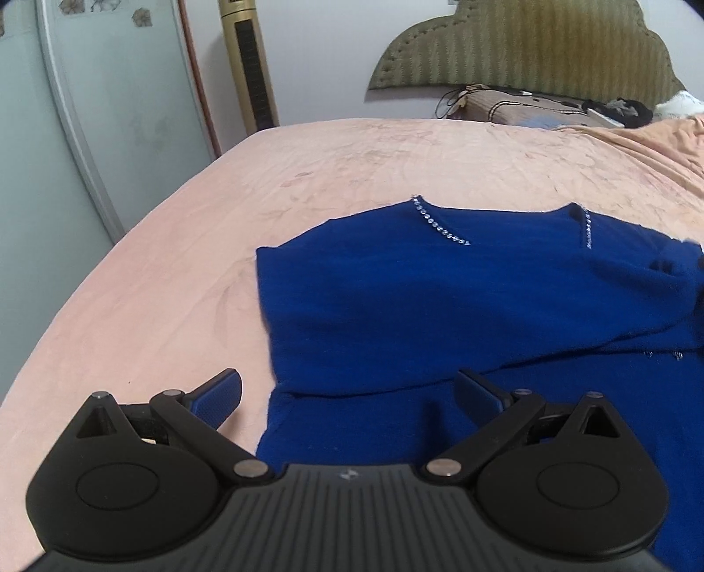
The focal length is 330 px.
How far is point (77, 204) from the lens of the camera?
61.7 cm

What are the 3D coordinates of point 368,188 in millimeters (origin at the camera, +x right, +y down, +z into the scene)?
(24, -121, 374)

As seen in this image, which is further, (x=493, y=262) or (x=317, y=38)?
(x=317, y=38)

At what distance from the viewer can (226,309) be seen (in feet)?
0.808

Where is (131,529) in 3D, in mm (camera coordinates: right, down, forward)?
(-37, 41, 35)

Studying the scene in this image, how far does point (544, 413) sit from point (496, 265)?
16.7 cm

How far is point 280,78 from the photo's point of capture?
117.7 centimetres

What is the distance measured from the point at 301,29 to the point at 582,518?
1511 mm

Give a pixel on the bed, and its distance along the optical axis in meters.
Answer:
[154,273], 0.294 meters

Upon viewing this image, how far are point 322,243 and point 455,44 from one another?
51.51 inches

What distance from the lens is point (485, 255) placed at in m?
0.246

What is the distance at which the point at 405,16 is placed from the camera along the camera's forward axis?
973mm

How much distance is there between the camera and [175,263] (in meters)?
0.302

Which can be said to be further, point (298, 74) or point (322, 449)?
point (298, 74)

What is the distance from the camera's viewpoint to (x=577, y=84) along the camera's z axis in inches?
41.01

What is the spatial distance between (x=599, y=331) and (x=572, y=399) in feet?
0.181

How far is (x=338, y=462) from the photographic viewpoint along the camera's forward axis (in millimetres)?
149

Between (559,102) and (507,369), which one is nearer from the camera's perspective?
(507,369)
